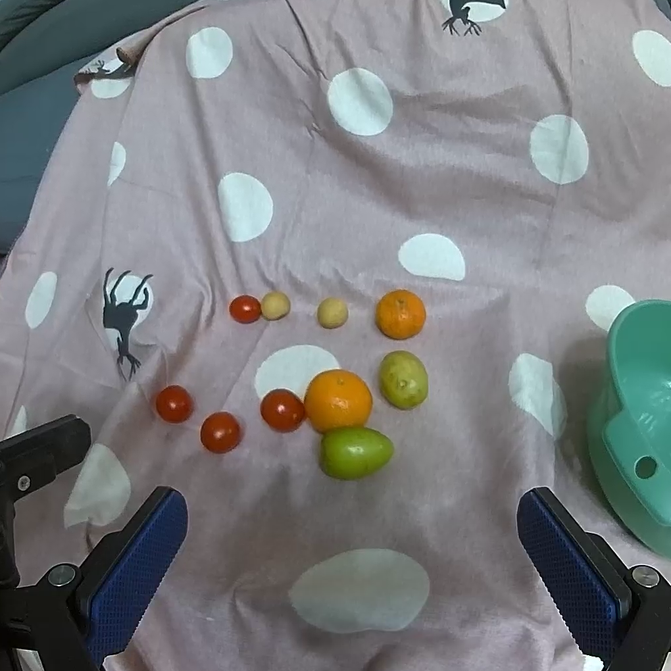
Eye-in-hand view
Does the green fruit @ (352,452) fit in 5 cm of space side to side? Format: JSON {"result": true}
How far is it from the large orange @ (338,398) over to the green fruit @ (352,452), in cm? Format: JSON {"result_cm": 3.8}
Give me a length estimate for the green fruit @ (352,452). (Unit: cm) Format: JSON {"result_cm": 4.5}
